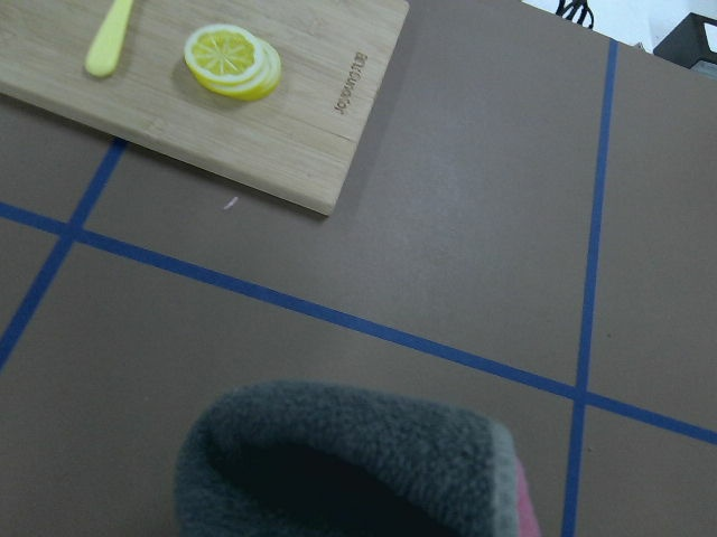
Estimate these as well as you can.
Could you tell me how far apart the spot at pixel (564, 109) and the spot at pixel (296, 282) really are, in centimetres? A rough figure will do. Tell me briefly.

Somewhere around 32 centimetres.

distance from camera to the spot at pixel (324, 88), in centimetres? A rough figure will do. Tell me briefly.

I'd estimate 43 centimetres.

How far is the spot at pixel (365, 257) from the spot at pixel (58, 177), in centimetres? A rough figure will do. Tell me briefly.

Roughly 23 centimetres.

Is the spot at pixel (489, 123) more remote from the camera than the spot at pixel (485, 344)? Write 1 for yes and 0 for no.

1

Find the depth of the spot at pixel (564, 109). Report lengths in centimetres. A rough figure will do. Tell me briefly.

About 51 centimetres from the camera.

